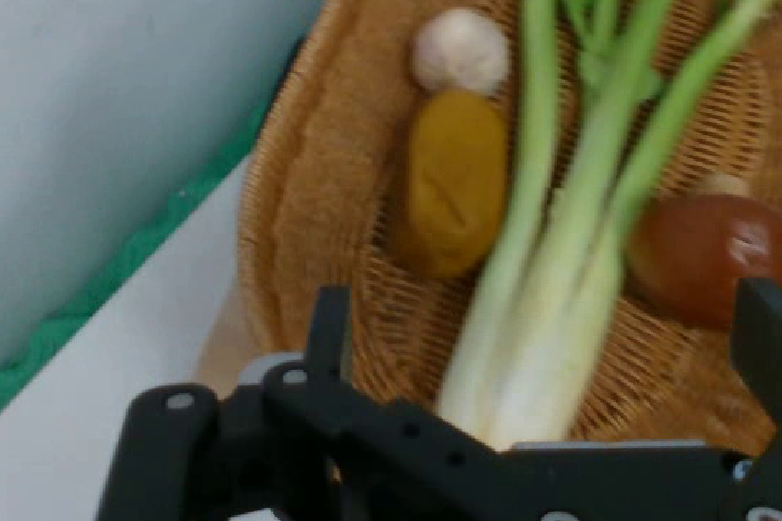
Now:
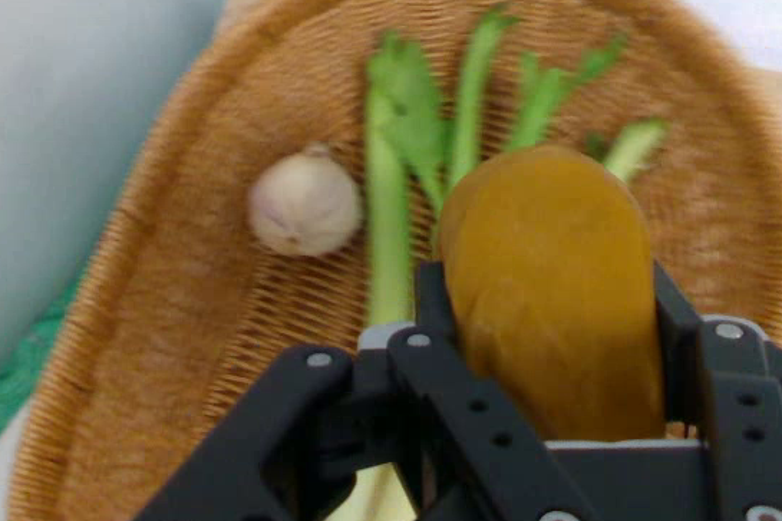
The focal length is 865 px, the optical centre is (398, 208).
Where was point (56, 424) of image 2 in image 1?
[273, 156]
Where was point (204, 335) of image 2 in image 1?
[375, 129]
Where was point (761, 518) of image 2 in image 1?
on the gripper
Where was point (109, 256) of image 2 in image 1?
[322, 31]
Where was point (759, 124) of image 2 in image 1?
out of view
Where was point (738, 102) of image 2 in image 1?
out of view
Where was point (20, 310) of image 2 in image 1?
[171, 169]
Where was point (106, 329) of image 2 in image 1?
[312, 93]
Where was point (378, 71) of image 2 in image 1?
out of view
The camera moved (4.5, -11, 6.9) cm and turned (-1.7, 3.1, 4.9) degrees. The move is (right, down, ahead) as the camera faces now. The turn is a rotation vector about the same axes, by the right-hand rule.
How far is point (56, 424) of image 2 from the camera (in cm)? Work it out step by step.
Same point in image 1: (273, 156)
Lens distortion: small
With the camera's turn undone = (273, 156) rotated by (1.7, -3.1, -4.9) degrees = (219, 143)
Disparity in y = 143 - 424 = -281 px
Pixels from centre = 143 - 208 = -65 px
Depth = (focal length · move down - pixels from centre · move ahead) / disparity = (865 · (-11) - (-65) · 6.9) / (-281) = (-9515 - (-448.5)) / (-281) = -9066.5 / (-281) = 32.3 cm
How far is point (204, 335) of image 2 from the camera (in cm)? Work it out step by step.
Same point in image 1: (375, 129)
Lens distortion: small
With the camera's turn undone = (375, 129) rotated by (1.7, -3.1, -4.9) degrees = (320, 107)
Disparity in y = 107 - 335 = -228 px
Pixels from centre = 107 - 208 = -101 px
Depth = (focal length · move down - pixels from centre · move ahead) / disparity = (865 · (-11) - (-101) · 6.9) / (-228) = (-9515 - (-696.9)) / (-228) = -8818.1 / (-228) = 38.7 cm
